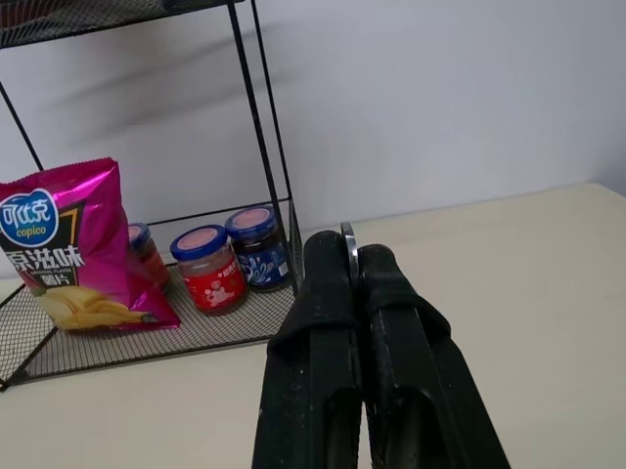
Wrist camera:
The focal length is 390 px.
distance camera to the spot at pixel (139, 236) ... 17 inches
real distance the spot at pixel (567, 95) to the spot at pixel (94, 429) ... 26 inches
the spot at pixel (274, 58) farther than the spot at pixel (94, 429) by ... 7 inches
